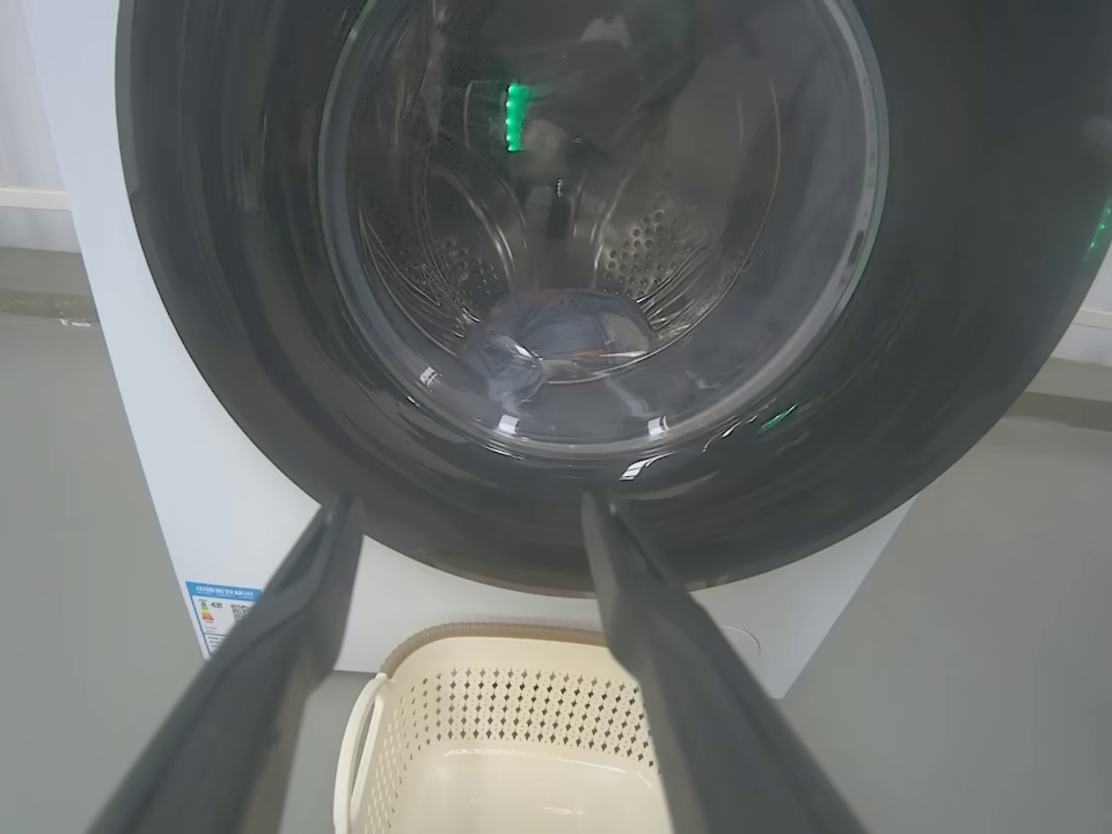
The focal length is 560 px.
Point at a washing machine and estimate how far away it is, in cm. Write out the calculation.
Pixel: (357, 210)
Opposite edges: (109, 348), (1052, 348)
Span in the image = 1052 − 109 = 943 px
Physical span ≈ 57.0 cm
Depth = focal length × physical span ÷ span in the image = 560 × 57.0 ÷ 943 = 33.8 cm
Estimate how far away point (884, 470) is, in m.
0.352
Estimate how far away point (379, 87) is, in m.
0.302
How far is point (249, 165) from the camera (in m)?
0.300
